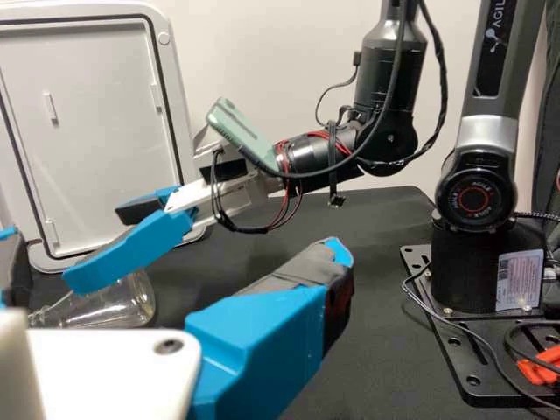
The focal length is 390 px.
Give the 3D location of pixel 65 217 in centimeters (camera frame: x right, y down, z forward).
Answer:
(-30.3, 0.9, 56.5)

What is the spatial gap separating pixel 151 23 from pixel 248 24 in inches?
8.12

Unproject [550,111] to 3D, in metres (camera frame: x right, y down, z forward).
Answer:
(0.397, -0.145, 0.579)

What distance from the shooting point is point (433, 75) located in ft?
2.337

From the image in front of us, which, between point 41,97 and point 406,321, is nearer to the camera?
point 406,321

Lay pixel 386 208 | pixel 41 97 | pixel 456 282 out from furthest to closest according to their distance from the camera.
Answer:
1. pixel 386 208
2. pixel 41 97
3. pixel 456 282

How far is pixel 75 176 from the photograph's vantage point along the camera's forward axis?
557 millimetres

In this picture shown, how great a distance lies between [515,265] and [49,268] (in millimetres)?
582

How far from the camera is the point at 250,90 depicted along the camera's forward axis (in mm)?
726

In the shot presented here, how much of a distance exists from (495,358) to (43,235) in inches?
22.27

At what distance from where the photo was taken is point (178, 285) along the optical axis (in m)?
0.503

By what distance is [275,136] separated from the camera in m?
0.753

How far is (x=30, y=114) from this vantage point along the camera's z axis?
52.2 cm

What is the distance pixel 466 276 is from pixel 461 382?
0.097 metres

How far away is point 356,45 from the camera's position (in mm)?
696

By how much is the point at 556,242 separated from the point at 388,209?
247 mm

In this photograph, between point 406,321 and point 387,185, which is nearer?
point 406,321

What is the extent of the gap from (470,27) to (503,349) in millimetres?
578

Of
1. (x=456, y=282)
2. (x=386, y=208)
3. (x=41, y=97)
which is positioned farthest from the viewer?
(x=386, y=208)

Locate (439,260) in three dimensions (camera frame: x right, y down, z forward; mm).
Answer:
(152, 46, 371)

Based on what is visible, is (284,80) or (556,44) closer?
(556,44)

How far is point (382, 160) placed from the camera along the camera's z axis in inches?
15.33

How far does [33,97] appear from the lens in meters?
0.518
